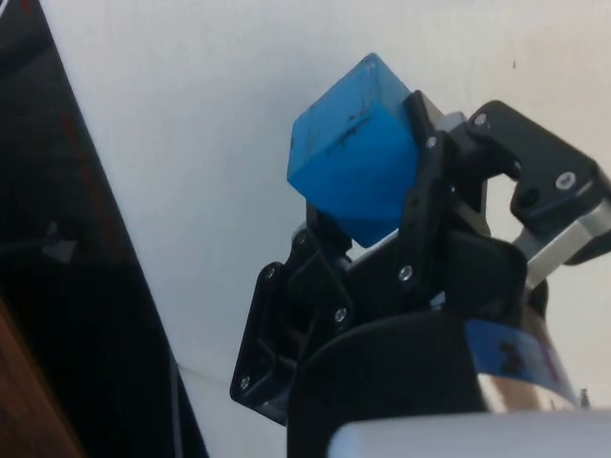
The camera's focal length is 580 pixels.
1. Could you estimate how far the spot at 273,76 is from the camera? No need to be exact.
Around 15 in.
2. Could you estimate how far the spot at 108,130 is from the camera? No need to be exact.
Around 17 in.
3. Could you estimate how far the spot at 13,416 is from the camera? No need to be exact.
Around 29 in.
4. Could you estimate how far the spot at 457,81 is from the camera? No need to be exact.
Around 14 in.
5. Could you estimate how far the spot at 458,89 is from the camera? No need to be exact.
Around 14 in.
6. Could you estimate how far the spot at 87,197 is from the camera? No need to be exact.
Around 60 in.
